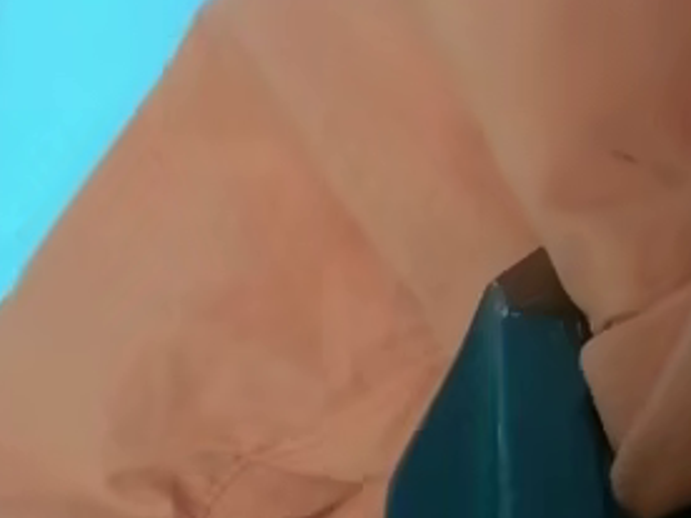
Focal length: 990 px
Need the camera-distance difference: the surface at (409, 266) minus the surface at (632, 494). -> by 5.7 cm
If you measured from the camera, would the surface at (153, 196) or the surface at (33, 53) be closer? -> That would be the surface at (153, 196).
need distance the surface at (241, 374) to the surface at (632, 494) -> They're about 8.7 cm apart.
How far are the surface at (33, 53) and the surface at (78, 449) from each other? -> Roughly 15.5 cm in a straight line.
